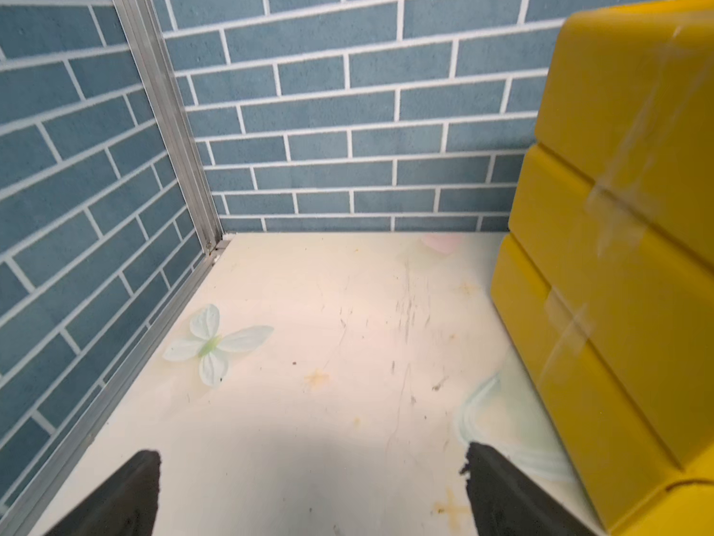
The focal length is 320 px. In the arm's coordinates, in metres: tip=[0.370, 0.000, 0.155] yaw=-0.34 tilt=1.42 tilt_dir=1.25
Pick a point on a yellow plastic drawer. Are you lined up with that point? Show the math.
Yellow plastic drawer: pixel (661, 109)
Spot straight below the gripper: below the picture
Offset right in the picture ≈ 0.167 m
Offset up in the picture ≈ 0.114 m
Picture right, in the arm's axes = (cos(yaw), sin(yaw)) = (cos(-0.34), sin(-0.34)) = (0.943, -0.333)
Picture up, in the arm's axes = (-sin(yaw), cos(yaw)) = (0.333, 0.943)
Move = offset right × picture right + offset up × picture up = 0.167 × (0.943, -0.333) + 0.114 × (0.333, 0.943) = (0.195, 0.052) m
New position = tip + move = (0.370, 0.000) + (0.195, 0.052) = (0.565, 0.052) m
Length of the move = √(0.195² + 0.052²) = 0.202 m
Lined up (within 0.02 m)? 0.202 ≥ 0.02, so no
